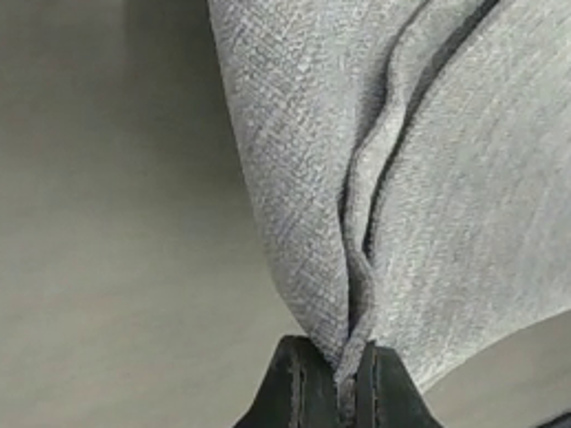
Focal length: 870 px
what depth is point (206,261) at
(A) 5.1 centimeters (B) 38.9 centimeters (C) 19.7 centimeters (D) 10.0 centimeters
C
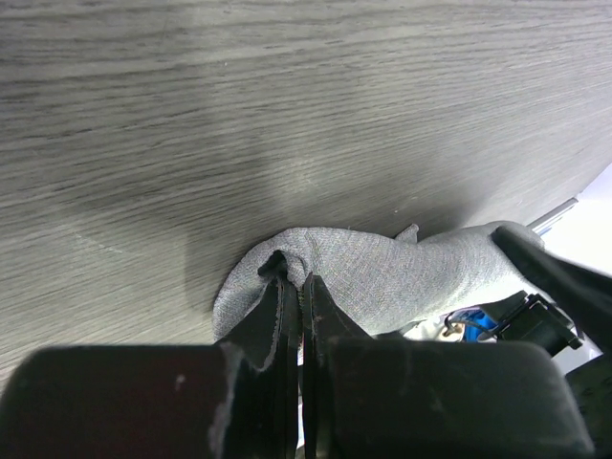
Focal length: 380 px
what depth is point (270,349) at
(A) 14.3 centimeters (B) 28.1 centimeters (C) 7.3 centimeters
C
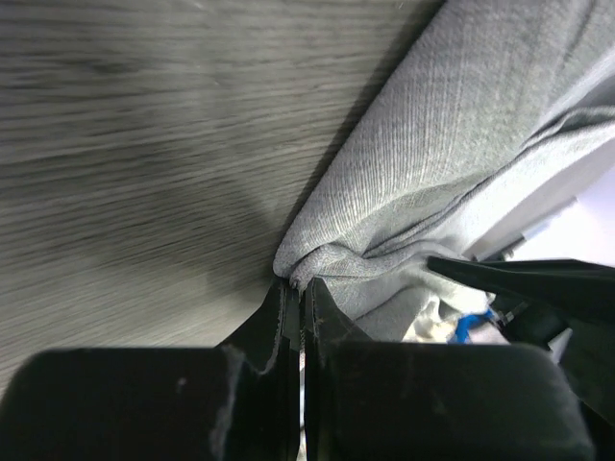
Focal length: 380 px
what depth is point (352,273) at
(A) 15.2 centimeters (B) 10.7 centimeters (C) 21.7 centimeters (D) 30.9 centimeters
A
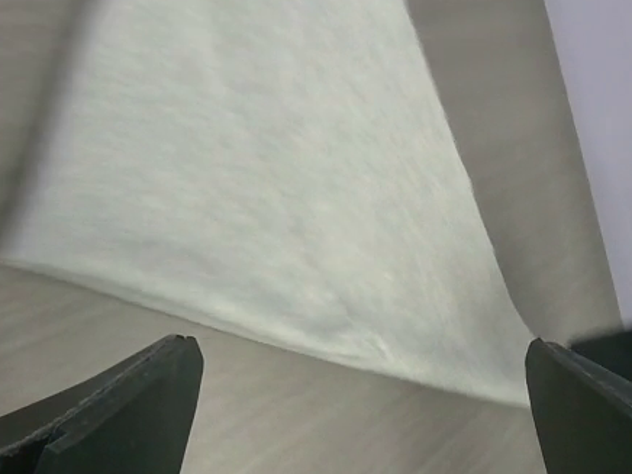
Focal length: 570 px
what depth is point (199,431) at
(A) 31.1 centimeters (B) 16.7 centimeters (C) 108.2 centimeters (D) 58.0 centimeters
A
